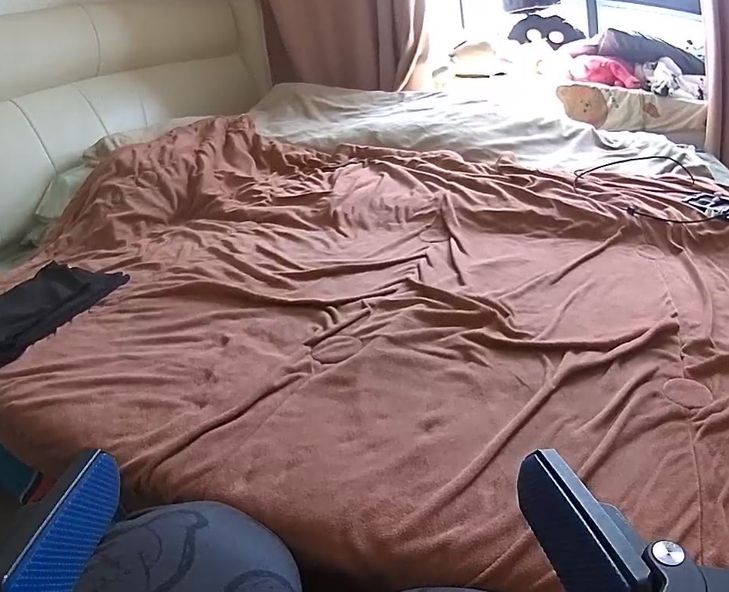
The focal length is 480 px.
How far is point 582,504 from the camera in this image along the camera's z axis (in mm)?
84

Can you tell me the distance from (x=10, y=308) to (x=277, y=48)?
57.77 inches

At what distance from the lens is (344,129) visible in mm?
1140

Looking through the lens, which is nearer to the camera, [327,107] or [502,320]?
[502,320]

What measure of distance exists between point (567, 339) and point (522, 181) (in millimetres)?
487

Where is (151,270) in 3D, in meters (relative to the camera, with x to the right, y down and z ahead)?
(-0.315, -0.040, 0.677)

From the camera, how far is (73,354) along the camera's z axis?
481 mm

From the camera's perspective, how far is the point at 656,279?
0.524 metres

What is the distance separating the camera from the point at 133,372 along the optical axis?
442mm

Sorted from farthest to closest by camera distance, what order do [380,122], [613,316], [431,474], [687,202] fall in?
[380,122] → [687,202] → [613,316] → [431,474]

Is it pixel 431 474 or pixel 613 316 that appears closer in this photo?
pixel 431 474

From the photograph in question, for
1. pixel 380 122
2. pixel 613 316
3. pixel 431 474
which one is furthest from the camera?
pixel 380 122

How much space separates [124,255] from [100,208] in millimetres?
186

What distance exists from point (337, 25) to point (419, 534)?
1562mm

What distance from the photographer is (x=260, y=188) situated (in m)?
0.937

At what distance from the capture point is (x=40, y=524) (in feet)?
0.222

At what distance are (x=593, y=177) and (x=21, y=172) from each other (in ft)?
4.037

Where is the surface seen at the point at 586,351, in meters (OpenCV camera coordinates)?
(0.201, 0.048, 0.407)

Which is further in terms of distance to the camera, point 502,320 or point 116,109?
point 116,109

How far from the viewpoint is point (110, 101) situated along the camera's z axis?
1.159 meters

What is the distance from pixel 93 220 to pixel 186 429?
693mm

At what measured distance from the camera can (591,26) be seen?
6.004 feet

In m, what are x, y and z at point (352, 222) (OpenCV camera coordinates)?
(-0.018, -0.116, 0.765)
